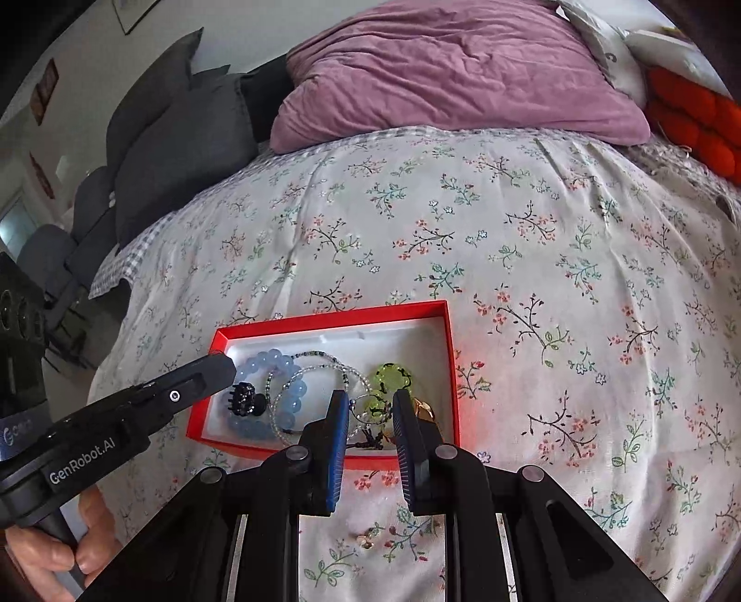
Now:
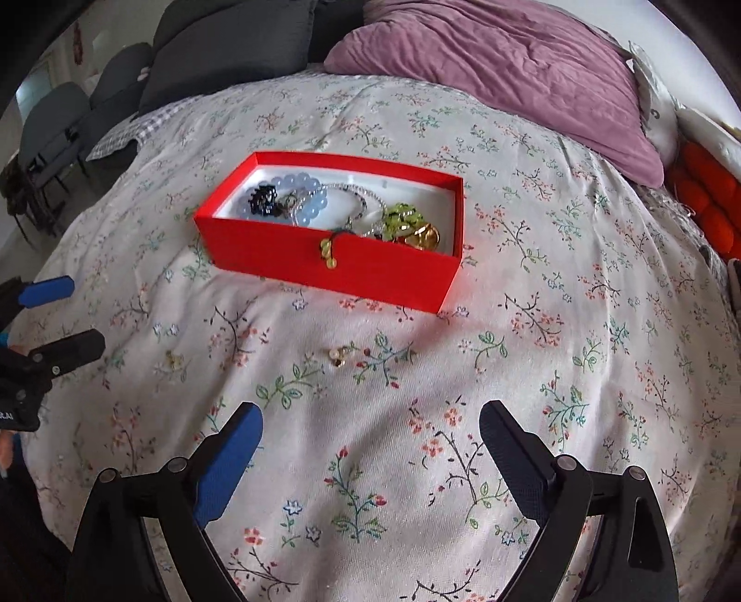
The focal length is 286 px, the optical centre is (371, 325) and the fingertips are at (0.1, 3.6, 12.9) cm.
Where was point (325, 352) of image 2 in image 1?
[354, 537]
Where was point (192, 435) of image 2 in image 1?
out of view
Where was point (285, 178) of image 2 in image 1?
[258, 357]
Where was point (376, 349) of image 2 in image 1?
[400, 525]
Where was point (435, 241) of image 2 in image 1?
[428, 415]
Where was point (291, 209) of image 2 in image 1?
[271, 407]
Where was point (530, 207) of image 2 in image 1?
[535, 264]
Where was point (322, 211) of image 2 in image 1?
[303, 398]
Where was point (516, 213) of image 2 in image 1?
[522, 285]
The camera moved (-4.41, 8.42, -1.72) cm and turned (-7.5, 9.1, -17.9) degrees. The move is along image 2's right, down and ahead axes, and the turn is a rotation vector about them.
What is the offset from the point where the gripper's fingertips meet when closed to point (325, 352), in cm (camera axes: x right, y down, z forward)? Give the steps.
Match in image 1: (354, 537)
Lens distortion: too large to triangulate
Estimated depth ~ 17.1 cm
Right of the camera = (x - centre x) * depth / focal length = (325 - 371) * 17.1 / 286 = -2.8 cm
Down from the camera = (y - centre y) * depth / focal length = (352 - 325) * 17.1 / 286 = 1.6 cm
Offset = (right, down, depth) - fingertips = (-2.8, 1.6, 17.1) - (0.1, 3.6, 12.9) = (-2.9, -2.0, 4.2) cm
If I closed now, would that point be between the fingertips? no
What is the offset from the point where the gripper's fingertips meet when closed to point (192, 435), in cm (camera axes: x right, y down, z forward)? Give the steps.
Match in image 1: out of view, so can't triangulate
Estimated depth ~ 13.7 cm
Right of the camera ~ -10.7 cm
Down from the camera ~ 6.5 cm
Offset = (right, down, depth) - fingertips = (-10.7, 6.5, 13.7) - (0.1, 3.6, 12.9) = (-10.8, 2.9, 0.8) cm
If I closed now, would that point be between the fingertips? no
